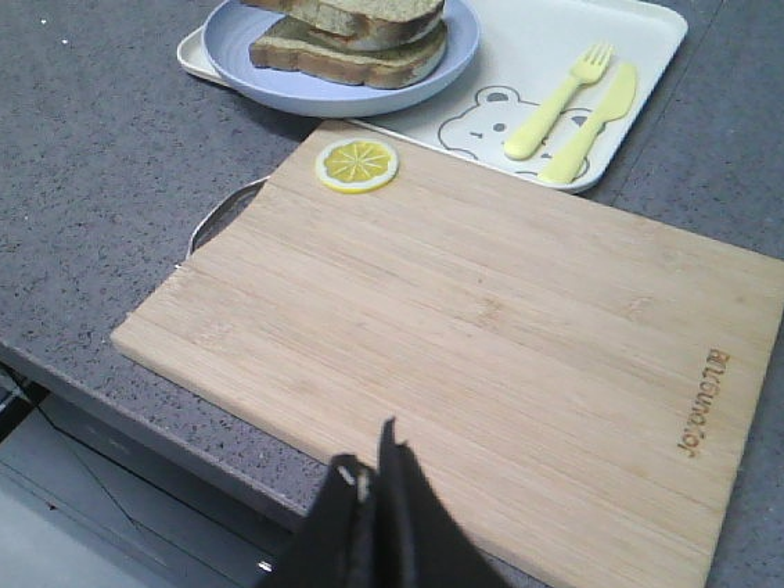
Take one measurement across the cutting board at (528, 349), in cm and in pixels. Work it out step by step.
True size ≈ 32.1 cm
Opposite edges: (252, 201), (738, 462)
Size in the image = √((738 - 252)² + (462 - 201)²) = 552 px
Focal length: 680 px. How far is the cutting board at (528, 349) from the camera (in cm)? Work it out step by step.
Depth = focal length × true size / size in the image = 680 × 32.1 / 552 = 39.5 cm
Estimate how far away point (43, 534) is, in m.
1.175
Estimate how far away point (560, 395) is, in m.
0.356
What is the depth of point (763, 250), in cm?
43.5
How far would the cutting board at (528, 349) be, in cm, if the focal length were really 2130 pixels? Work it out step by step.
Depth = focal length × true size / size in the image = 2130 × 32.1 / 552 = 123.9 cm
